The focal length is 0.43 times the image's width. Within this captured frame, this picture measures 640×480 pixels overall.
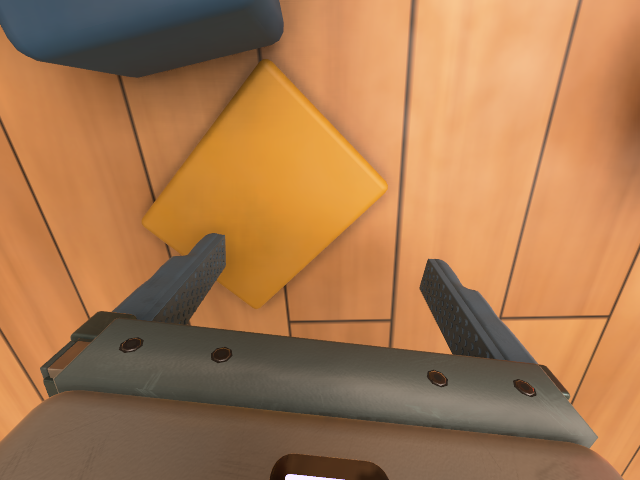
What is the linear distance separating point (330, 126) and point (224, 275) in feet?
0.392

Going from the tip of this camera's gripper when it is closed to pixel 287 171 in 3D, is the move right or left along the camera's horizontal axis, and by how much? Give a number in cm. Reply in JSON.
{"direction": "left", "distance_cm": 2.2}

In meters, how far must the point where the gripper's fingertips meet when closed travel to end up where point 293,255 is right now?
0.036

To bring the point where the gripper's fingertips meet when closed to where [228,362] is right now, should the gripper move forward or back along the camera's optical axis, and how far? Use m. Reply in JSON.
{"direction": "back", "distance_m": 0.098}

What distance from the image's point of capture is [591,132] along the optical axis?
16.7 cm

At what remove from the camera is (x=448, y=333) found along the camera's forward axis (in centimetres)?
12.6

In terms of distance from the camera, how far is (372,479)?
4.6cm

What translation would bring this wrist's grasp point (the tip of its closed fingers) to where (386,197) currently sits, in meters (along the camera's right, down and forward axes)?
(0.039, -0.039, 0.022)

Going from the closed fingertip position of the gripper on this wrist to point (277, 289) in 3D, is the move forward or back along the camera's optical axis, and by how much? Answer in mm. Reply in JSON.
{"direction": "forward", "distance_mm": 41}

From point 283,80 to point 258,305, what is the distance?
145 mm

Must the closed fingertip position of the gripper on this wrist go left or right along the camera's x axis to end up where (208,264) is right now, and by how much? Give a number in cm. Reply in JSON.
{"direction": "left", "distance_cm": 5.5}

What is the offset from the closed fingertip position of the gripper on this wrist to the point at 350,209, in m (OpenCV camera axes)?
(0.016, -0.031, 0.015)

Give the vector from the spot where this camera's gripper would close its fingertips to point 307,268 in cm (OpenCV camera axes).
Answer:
(-1.2, 0.8, 4.4)

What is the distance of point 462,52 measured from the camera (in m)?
0.153

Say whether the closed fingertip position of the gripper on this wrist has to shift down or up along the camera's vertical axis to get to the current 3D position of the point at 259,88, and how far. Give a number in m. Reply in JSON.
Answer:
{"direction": "up", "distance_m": 0.092}

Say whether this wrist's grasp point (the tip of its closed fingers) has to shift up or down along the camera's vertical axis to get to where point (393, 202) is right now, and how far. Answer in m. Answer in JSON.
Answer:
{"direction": "up", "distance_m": 0.036}

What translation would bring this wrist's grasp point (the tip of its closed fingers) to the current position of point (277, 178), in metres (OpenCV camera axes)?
(-0.028, -0.049, 0.009)

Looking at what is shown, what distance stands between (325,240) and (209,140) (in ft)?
0.295

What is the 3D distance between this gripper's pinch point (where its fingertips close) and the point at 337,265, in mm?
44

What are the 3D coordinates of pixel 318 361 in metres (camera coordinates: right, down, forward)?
(0.000, 0.029, 0.069)
